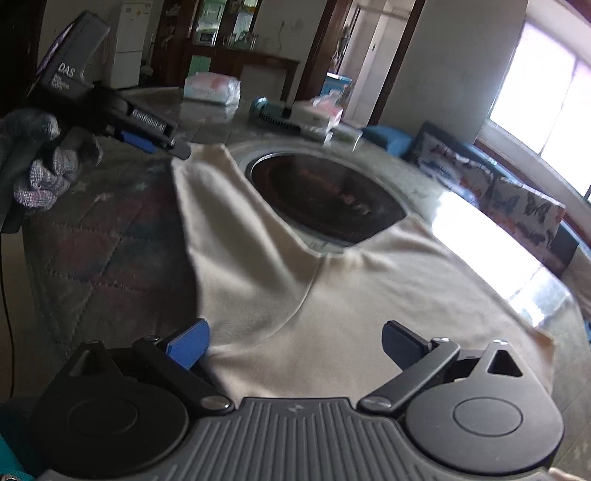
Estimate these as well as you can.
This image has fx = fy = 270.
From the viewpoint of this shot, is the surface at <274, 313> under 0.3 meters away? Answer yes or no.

Yes

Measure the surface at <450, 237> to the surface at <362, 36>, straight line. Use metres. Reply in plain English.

Straight line: 4.432 meters.

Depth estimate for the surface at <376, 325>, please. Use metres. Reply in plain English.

0.194 meters.

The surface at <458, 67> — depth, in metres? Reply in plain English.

It's roughly 1.410 meters from the lens.

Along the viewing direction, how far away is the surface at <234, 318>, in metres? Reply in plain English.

Depth: 0.164 meters.

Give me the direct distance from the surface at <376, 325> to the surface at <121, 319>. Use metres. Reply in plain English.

~0.178 meters

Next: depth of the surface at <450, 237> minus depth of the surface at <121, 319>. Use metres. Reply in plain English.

The surface at <450, 237> is farther by 0.219 meters.

